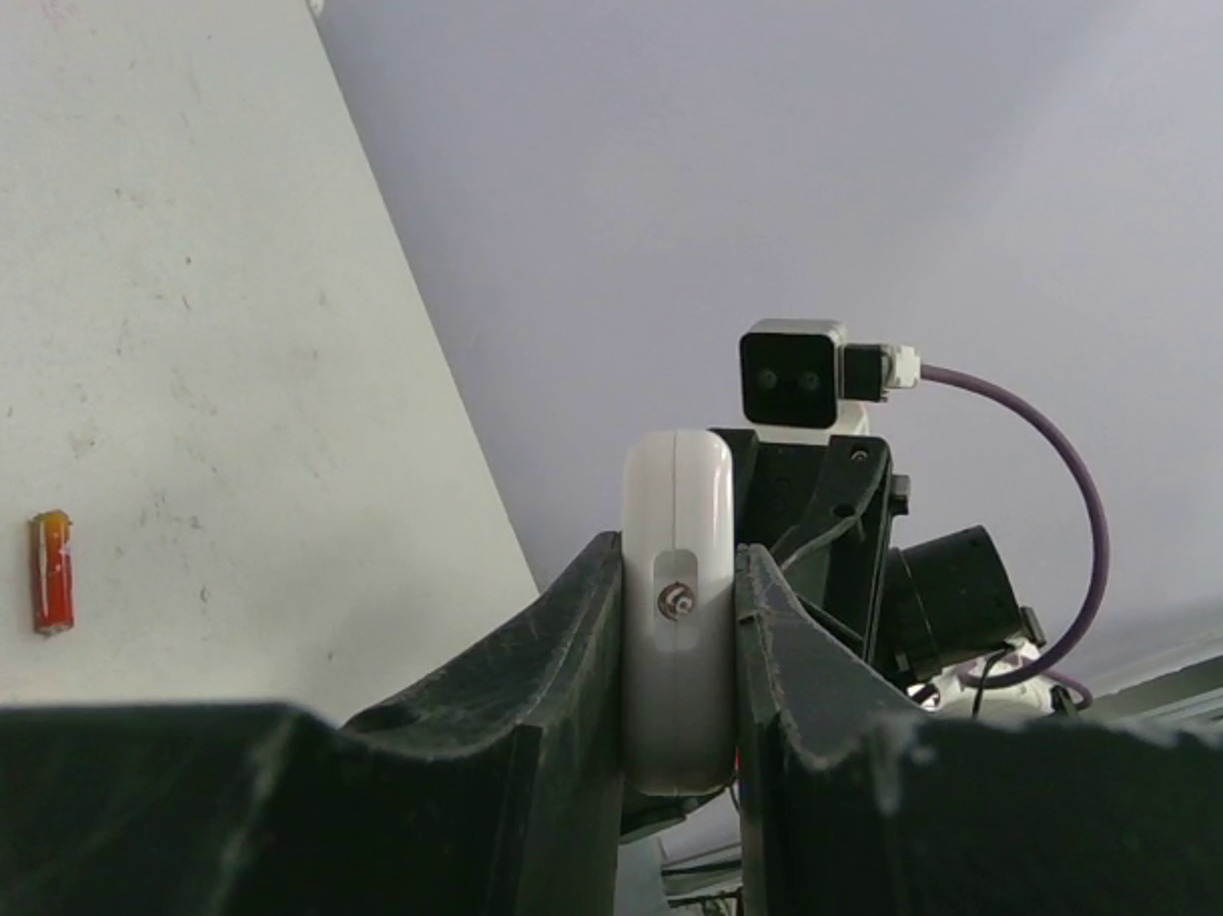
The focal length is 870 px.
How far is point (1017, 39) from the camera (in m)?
0.797
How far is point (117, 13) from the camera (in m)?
0.463
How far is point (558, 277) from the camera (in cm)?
82.6
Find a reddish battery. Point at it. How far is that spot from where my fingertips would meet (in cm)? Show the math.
Where the fingertips would meet: at (685, 554), depth ≈ 14.9 cm
Reddish battery: at (49, 526), depth ≈ 30.7 cm
Forward = object depth − fingertip depth = 30.7 − 14.9 = 15.8 cm
Right of the fingertips ≈ -23.3 cm
Down from the fingertips ≈ 0.8 cm
Straight-line distance = √(forward² + right² + down²) = √(15.8² + (-23.3)² + 0.8²) = 28.2 cm
